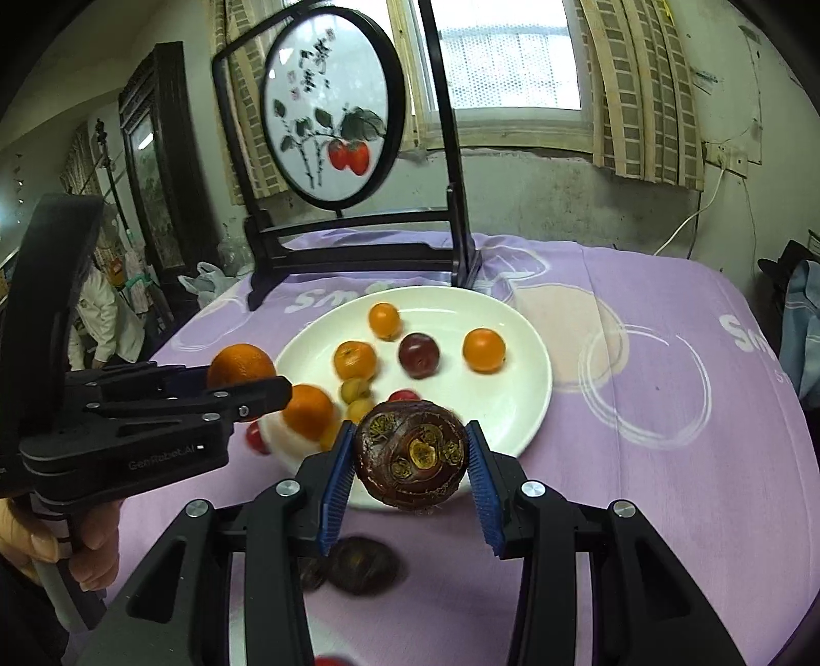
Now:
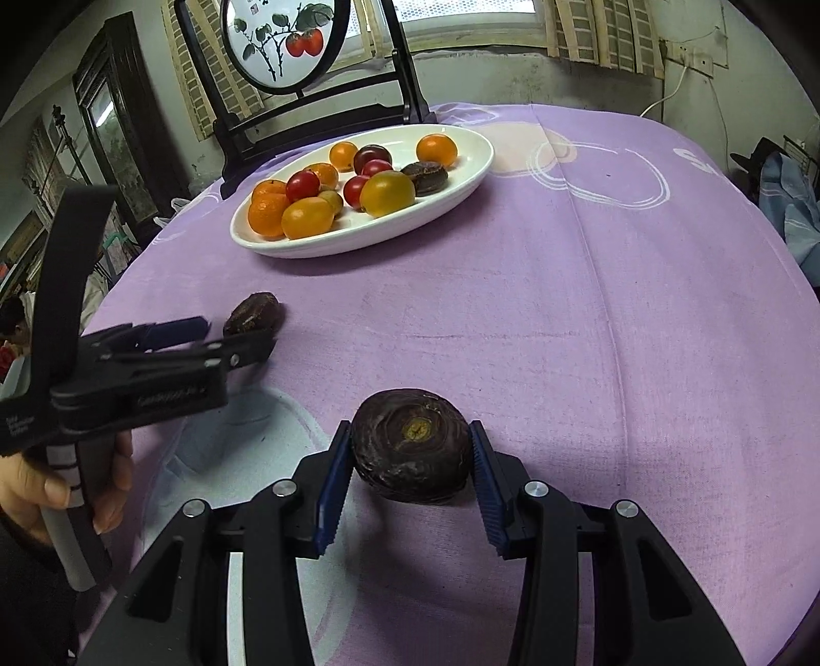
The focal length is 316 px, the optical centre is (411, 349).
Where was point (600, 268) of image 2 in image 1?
hidden
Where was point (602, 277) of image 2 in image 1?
hidden
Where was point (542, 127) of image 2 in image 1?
[596, 299]
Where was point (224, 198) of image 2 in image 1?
[250, 309]
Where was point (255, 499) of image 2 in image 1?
on the gripper
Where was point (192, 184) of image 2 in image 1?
[222, 244]
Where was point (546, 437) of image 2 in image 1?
out of view
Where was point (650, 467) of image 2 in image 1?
out of view
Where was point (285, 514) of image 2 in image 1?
on the gripper
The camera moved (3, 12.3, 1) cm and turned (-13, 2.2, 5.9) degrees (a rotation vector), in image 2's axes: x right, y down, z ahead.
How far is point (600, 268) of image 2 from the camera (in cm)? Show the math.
Same point in image 1: hidden, so can't triangulate
Estimated depth ~ 16.2 cm
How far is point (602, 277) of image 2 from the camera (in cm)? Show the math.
Same point in image 1: hidden, so can't triangulate
Estimated depth ~ 15.8 cm
